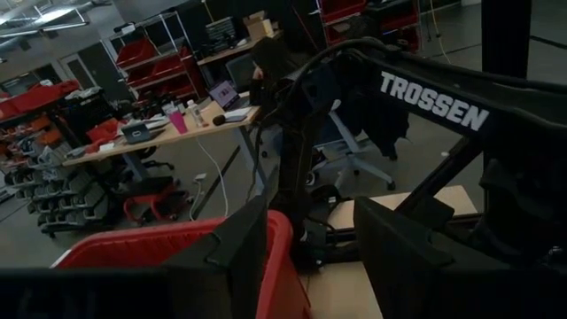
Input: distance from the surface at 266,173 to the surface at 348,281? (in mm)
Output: 2269 mm
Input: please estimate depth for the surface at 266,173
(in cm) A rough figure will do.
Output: 276 cm
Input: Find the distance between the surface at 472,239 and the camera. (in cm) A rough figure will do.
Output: 29 cm
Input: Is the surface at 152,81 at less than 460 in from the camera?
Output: yes
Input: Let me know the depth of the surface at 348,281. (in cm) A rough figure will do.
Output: 52 cm
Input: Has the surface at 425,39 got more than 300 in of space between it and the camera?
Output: no
